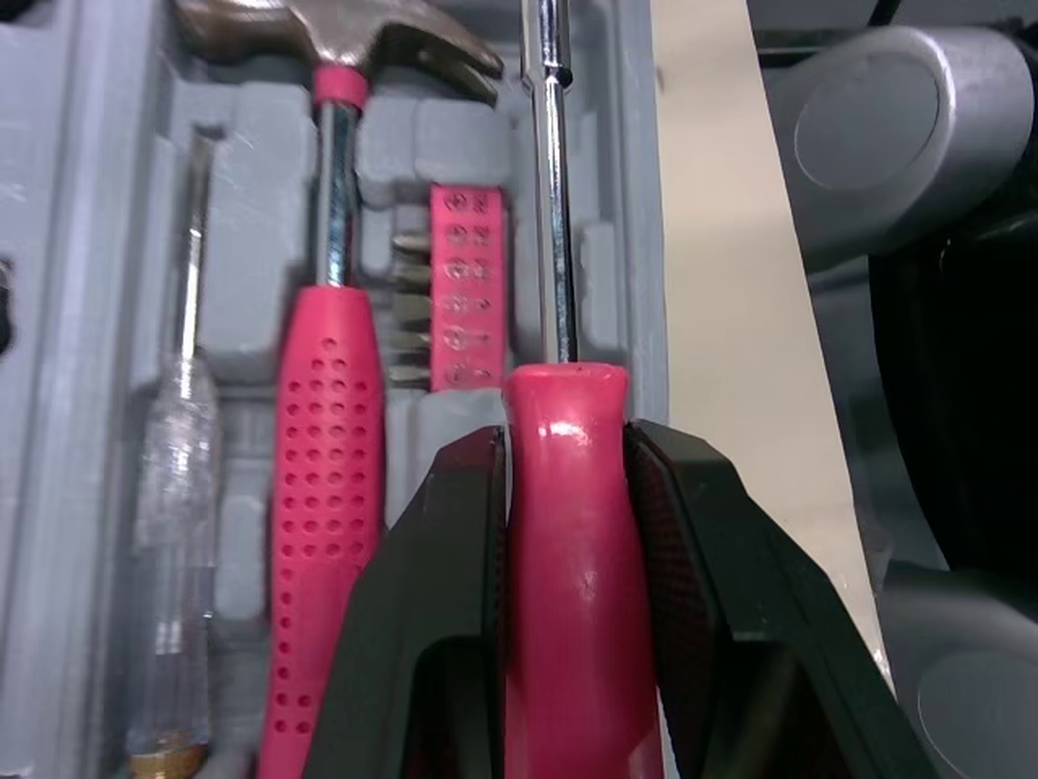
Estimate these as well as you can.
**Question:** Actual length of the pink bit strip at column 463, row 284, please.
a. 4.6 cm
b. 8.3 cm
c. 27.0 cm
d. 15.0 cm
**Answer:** a

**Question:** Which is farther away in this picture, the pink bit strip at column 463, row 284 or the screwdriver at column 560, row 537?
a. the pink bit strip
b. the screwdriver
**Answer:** a

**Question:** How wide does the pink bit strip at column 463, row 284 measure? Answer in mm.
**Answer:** 17 mm

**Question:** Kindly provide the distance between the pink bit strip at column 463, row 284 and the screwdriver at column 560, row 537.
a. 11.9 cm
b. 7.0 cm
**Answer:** b

